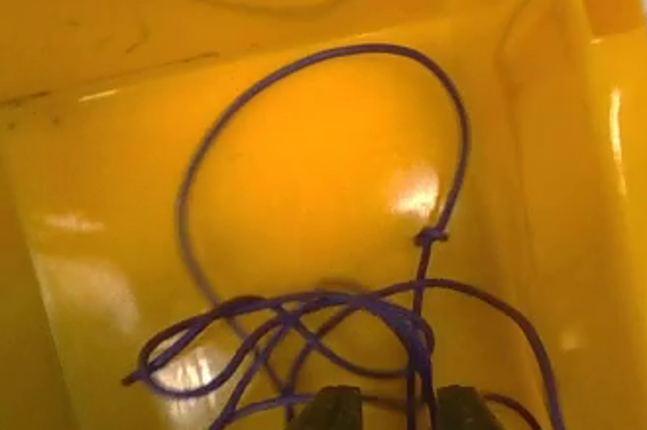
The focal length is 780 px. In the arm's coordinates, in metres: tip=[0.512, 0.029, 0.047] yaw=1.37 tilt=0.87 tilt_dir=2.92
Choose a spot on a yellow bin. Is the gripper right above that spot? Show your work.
Yellow bin: at (34, 10)
Where the gripper would land: (399, 395)
Error right in the image: about -0.054 m
Error up in the image: about 0.064 m
Image right, in the arm's axes = (cos(yaw), sin(yaw)) = (cos(1.37), sin(1.37)) = (0.199, 0.980)
Image up, in the arm's axes = (-sin(yaw), cos(yaw)) = (-0.980, 0.199)
Move = error right * image right + error up * image up = -0.054 * (0.199, 0.980) + 0.064 * (-0.980, 0.199) = (-0.073, -0.040) m
Goal = tip + move = (0.512, 0.029) + (-0.073, -0.040) = (0.439, -0.011) m
Length of the move = sqrt((-0.073)^2 + (-0.040)^2) = 0.083 m
Lined up (within 0.02 m)? 0.083 >= 0.02, so no
